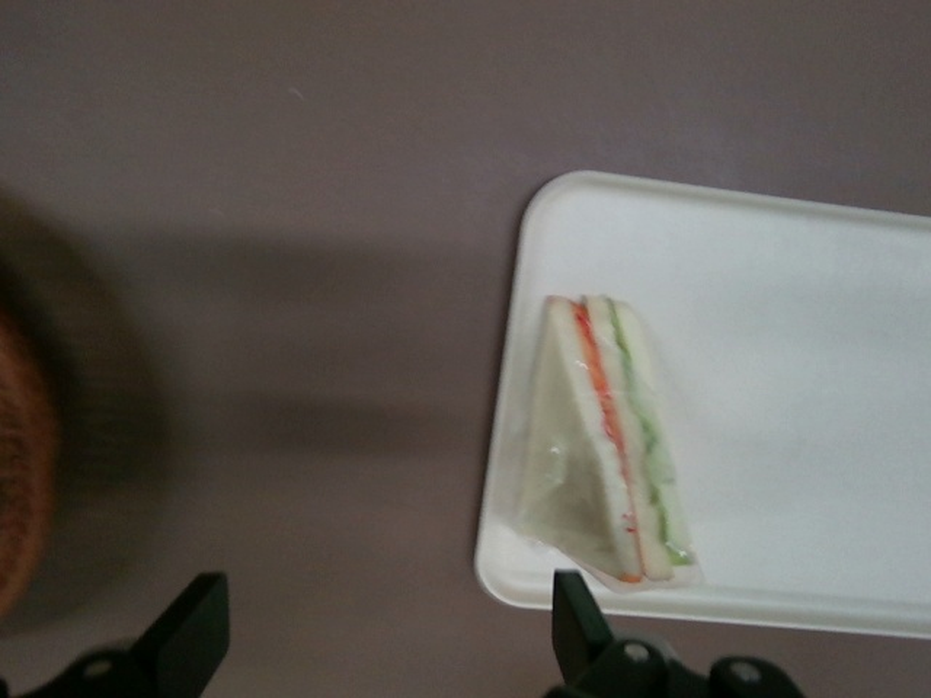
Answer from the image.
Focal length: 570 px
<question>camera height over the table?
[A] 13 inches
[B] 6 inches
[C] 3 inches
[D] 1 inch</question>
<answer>A</answer>
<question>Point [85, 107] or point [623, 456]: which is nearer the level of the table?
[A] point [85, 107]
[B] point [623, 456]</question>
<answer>A</answer>
